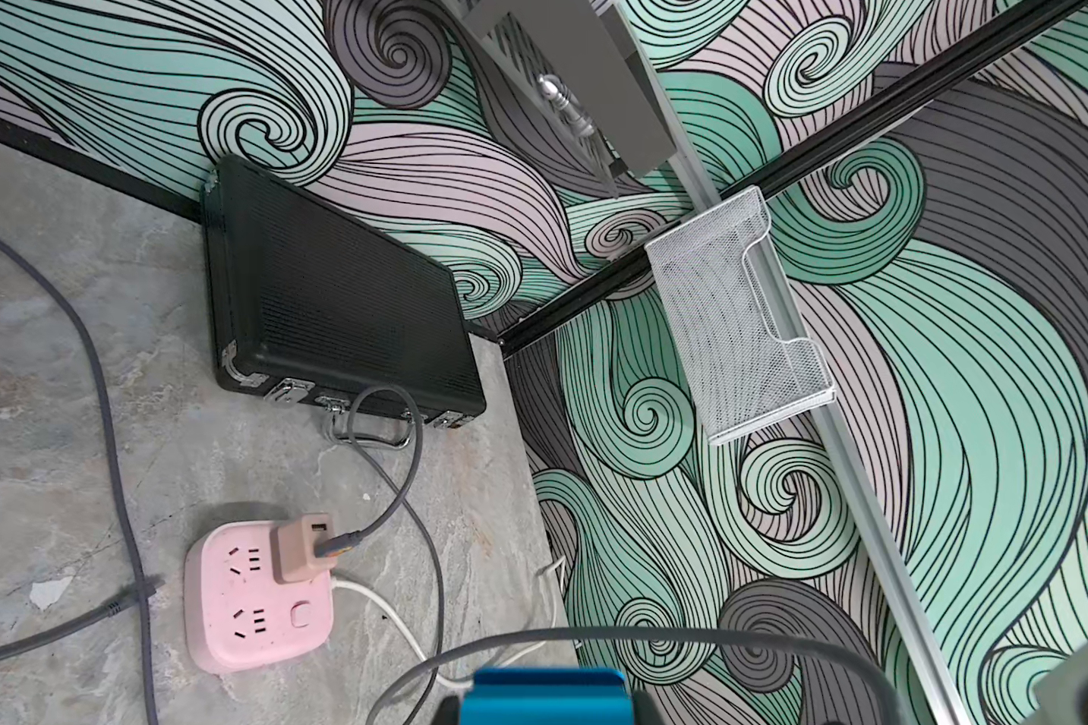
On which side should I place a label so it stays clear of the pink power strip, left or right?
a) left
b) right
b
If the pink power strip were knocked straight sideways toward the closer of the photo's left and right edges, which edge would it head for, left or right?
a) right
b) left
b
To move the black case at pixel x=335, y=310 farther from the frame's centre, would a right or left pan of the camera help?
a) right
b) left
a
